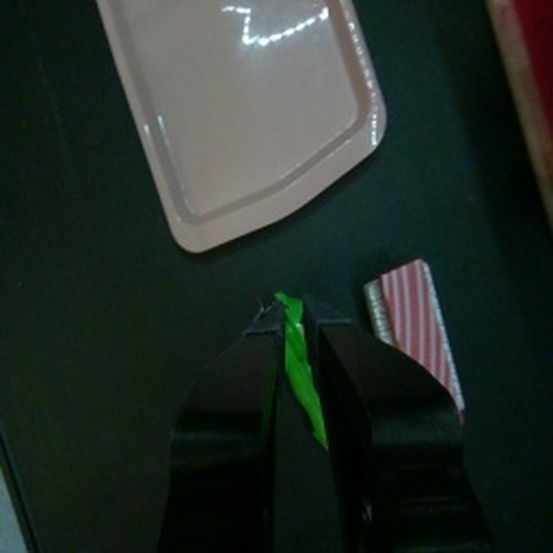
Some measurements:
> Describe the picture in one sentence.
A dark two-fingered gripper holds a thin bright green item above a dark surface, with a pale pink tray and a small pink-and-white striped block nearby.
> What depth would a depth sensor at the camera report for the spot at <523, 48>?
Roughly 215 millimeters.
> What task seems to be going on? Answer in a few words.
Gripping a thin green item
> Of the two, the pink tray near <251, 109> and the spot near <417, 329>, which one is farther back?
The pink tray.
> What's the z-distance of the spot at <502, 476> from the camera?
Roughly 222 millimeters.
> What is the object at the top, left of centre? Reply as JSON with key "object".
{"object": "pale pink tray"}
